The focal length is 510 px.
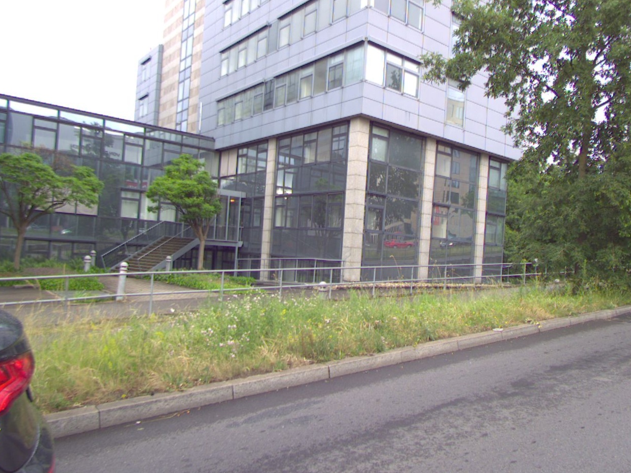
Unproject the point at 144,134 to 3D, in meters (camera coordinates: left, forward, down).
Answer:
(10.96, 32.57, -6.31)

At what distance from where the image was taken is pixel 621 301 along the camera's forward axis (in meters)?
11.4

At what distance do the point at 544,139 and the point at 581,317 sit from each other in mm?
4903

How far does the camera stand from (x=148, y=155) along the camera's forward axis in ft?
127

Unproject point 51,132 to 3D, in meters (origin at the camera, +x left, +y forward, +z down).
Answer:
(15.20, 29.39, -5.76)

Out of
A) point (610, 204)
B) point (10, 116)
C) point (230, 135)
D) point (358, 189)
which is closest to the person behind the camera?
point (610, 204)

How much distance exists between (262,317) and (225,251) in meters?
30.1

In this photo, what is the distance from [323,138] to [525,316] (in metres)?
21.1

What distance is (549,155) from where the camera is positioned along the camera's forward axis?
1542cm

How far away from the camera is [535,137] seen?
14.2m

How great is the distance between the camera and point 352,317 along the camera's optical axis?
8193mm

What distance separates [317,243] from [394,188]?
4.82 m

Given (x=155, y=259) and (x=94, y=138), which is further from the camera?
(x=94, y=138)

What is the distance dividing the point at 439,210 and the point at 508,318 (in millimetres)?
21005

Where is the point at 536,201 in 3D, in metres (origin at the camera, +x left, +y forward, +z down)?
(-5.64, 12.84, -0.86)

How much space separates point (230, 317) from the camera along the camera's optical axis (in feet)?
21.0

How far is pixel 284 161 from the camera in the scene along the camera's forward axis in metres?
31.5

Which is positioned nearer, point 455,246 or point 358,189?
point 358,189

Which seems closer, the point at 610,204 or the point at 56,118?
the point at 610,204

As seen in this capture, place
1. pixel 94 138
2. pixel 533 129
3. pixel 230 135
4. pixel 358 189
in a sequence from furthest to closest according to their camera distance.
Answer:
pixel 230 135
pixel 94 138
pixel 358 189
pixel 533 129

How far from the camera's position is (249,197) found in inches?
1273

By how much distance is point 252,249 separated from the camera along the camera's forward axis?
3157cm

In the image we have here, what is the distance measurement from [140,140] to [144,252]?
7599 millimetres
